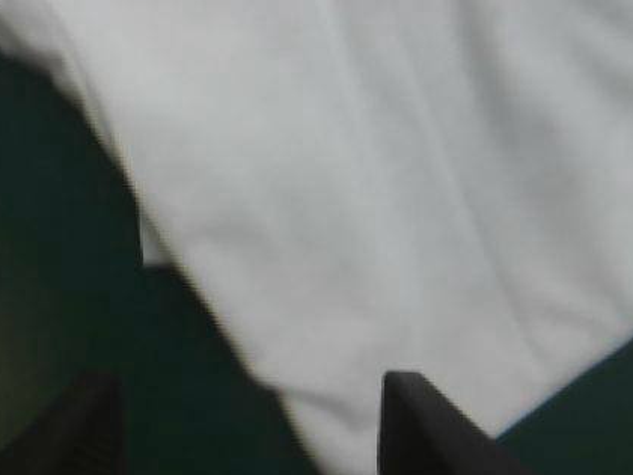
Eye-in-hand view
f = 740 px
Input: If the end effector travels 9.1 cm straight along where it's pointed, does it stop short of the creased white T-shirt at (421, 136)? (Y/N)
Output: Y
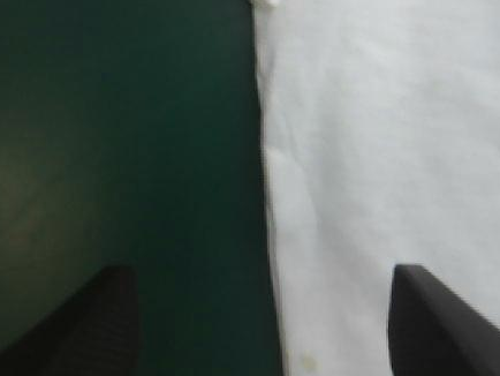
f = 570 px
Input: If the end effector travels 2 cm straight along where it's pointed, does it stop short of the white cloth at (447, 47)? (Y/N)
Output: Y
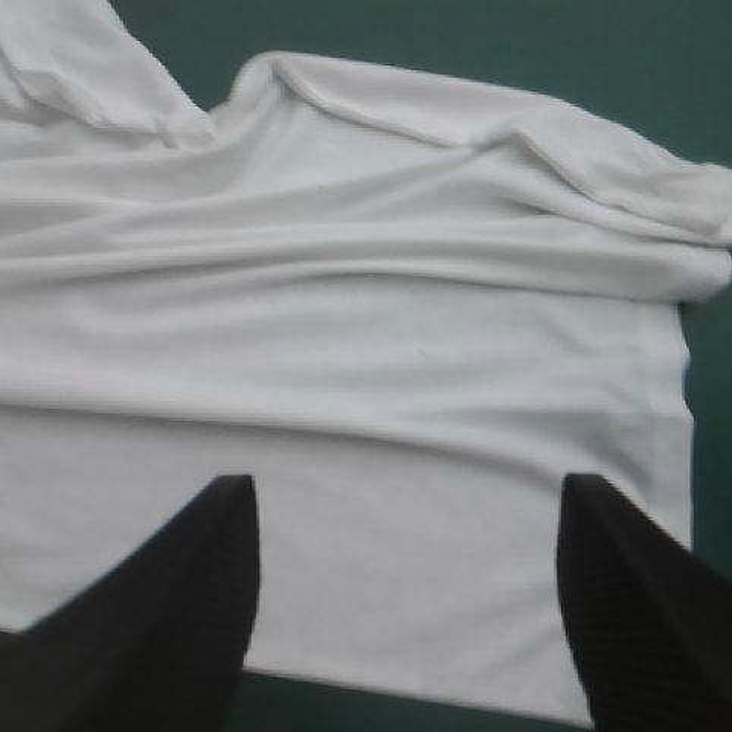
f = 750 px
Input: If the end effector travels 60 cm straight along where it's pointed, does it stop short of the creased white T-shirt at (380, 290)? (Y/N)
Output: N
